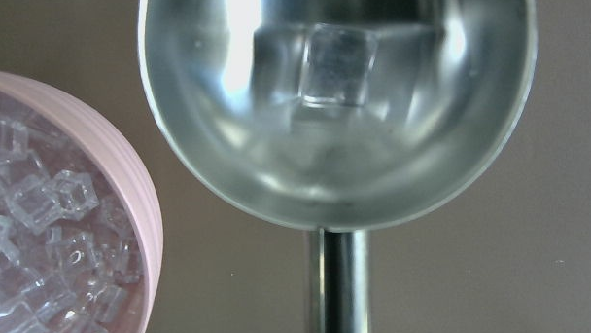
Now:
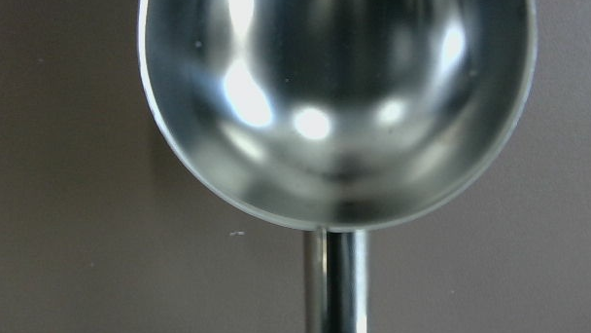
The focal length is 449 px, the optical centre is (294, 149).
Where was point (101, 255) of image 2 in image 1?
[477, 269]
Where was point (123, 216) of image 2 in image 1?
[496, 250]
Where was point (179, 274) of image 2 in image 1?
[519, 283]
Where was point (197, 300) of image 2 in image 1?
[526, 298]
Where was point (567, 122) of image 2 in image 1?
out of view
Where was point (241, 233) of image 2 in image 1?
[561, 264]
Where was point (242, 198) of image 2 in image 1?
moved
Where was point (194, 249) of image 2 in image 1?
[532, 271]
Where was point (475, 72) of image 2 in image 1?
moved
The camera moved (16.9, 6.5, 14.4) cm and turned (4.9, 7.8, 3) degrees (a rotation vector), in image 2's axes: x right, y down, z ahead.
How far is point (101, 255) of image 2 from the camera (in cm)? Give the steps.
Same point in image 1: (477, 269)
Lens distortion: small
With the camera's turn undone = (477, 269) rotated by (-4.9, -7.8, -3) degrees = (419, 297)
Shift in x = 419 - 101 = 318 px
Pixels from centre = 419 - 294 = 125 px
Depth = (focal length · move right - pixels from centre · move ahead) / shift = (449 · 16.9 - 125 · 14.4) / 318 = (7588.1 - 1800) / 318 = 5788.1 / 318 = 18.2 cm
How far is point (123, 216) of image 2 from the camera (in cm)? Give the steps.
Same point in image 1: (496, 250)
Lens distortion: small
With the camera's turn undone = (496, 250) rotated by (-4.9, -7.8, -3) degrees = (436, 276)
Shift in x = 436 - 123 = 313 px
Pixels from centre = 436 - 294 = 142 px
Depth = (focal length · move right - pixels from centre · move ahead) / shift = (449 · 16.9 - 142 · 14.4) / 313 = (7588.1 - 2044.8) / 313 = 5543.3 / 313 = 17.7 cm
